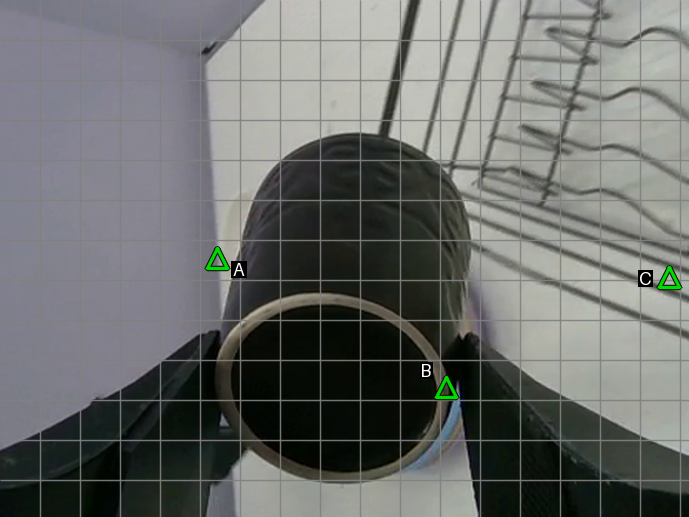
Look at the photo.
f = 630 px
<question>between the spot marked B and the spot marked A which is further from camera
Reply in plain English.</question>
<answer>Comparing how far the spot marked B and the spot marked A are from the camera, the farther is the spot marked A.</answer>
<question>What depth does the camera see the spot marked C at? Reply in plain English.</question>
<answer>The estimated depth of the spot marked C from the camera is 38.7 centimetres.</answer>
